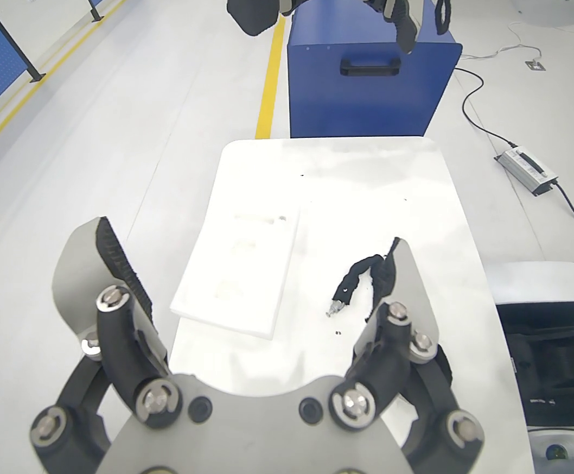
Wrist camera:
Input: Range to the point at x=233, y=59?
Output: ~2.19 m
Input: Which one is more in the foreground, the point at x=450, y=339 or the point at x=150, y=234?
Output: the point at x=450, y=339
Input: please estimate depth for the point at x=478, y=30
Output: ~2.27 m
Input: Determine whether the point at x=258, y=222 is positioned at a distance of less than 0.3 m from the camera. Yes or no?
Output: no
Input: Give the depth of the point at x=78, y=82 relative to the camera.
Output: ~2.22 m
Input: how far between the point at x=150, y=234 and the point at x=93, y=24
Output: ~3.84 m
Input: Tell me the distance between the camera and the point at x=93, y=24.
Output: ~3.00 m
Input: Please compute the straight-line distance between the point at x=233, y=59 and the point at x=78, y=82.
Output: ~1.58 m
